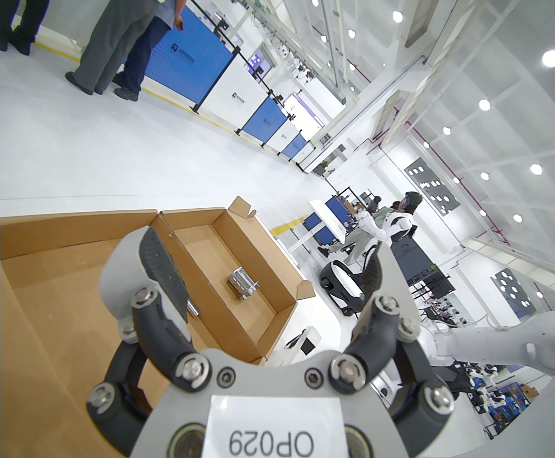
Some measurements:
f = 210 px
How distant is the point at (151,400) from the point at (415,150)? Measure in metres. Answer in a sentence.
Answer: The distance is about 7.68 meters.
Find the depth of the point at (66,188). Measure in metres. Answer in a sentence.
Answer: The depth is 1.03 meters.
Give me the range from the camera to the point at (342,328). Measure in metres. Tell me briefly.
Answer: Depth: 2.39 meters.
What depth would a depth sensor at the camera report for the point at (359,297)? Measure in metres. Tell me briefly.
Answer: Roughly 2.36 meters from the viewpoint.
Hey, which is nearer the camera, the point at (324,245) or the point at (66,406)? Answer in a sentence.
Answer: It's the point at (66,406).
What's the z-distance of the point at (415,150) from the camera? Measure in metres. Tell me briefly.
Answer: 5.93 meters or so.
